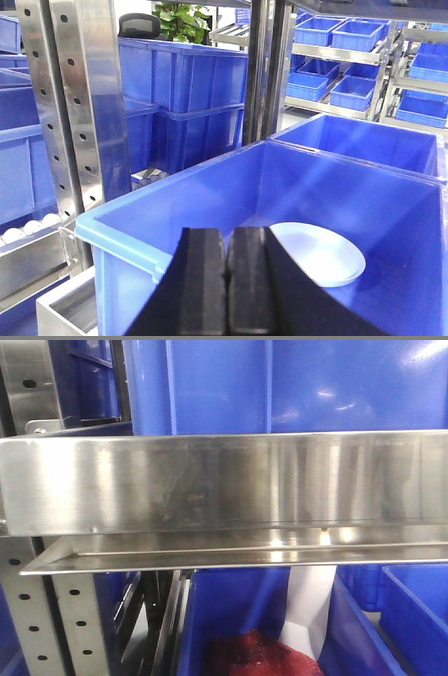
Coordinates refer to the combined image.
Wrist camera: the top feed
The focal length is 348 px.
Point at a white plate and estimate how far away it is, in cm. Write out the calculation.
Pixel: (323, 257)
Endpoints: (293, 222), (352, 280)
Apparent span = √((352 − 293)² + (280 − 222)²) = 83 px
Real span ≈ 14.5 cm
Depth = focal length × real span / apparent span = 348 × 14.5 / 83 = 60.8 cm
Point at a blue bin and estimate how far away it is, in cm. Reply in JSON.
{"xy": [161, 252], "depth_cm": 31.7}
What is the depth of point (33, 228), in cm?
56.4
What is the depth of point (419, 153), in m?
0.942
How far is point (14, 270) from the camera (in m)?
0.508
